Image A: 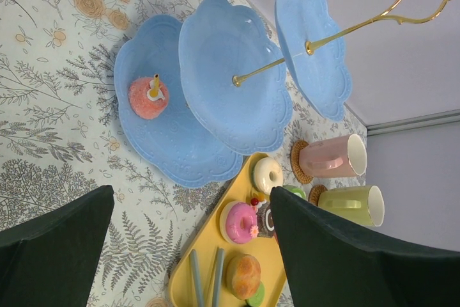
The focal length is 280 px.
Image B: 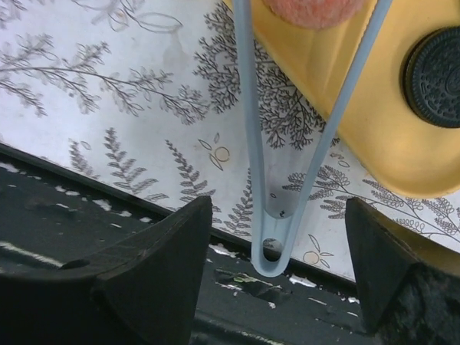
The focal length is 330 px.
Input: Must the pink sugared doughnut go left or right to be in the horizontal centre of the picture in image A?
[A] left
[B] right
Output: B
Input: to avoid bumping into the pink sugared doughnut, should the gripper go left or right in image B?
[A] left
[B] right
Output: A
